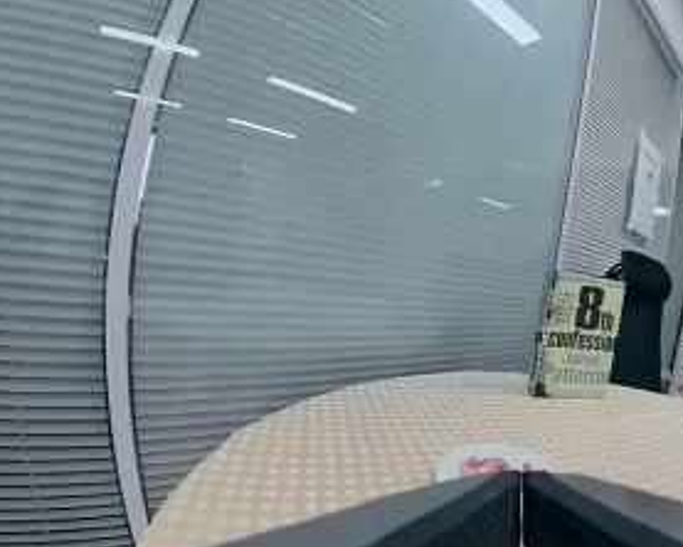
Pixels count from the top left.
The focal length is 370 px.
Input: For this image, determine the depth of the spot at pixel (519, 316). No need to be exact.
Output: ~100cm
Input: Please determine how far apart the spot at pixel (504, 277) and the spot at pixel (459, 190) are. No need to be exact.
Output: ~29cm
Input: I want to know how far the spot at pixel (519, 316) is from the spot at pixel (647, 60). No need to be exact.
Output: ~146cm
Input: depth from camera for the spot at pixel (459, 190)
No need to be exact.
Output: ~85cm
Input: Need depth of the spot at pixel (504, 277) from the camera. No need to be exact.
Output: ~95cm
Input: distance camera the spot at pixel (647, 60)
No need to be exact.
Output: ~121cm
